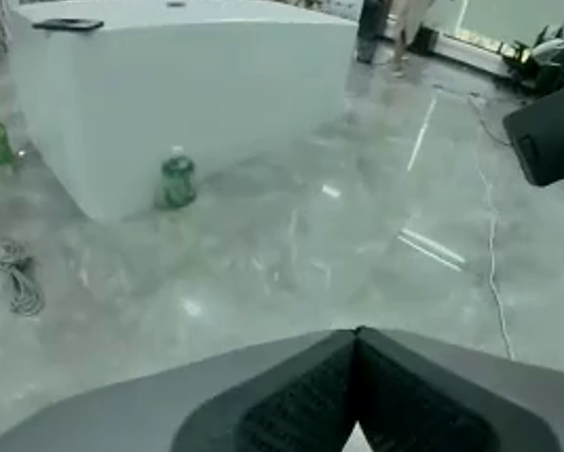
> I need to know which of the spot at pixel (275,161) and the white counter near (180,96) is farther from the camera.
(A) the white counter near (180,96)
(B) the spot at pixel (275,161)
B
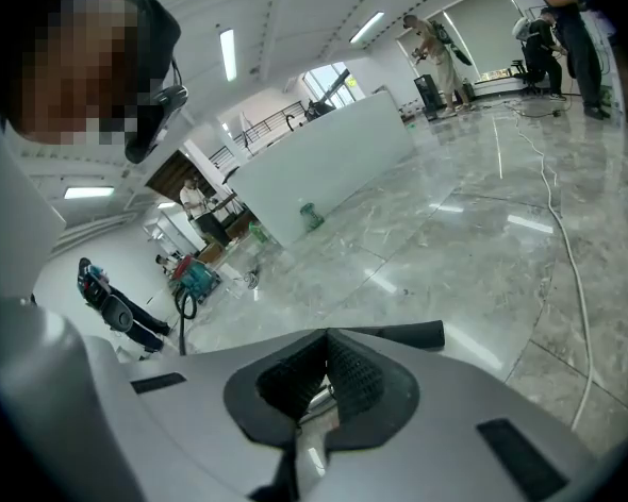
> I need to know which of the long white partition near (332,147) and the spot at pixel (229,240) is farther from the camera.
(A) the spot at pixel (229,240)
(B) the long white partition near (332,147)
A
